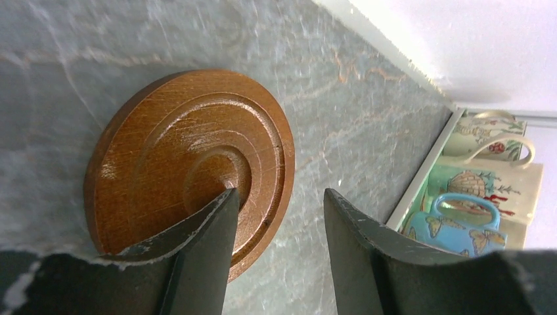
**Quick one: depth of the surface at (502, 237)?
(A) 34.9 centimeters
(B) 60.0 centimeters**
(A)

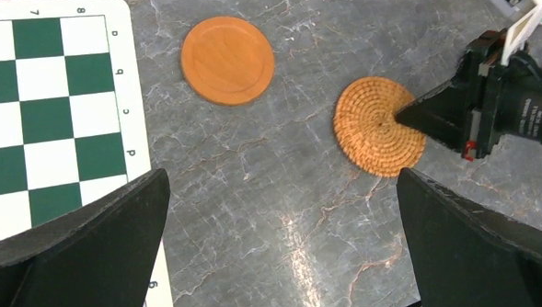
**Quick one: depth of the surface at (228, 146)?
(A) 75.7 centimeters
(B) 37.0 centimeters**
(B)

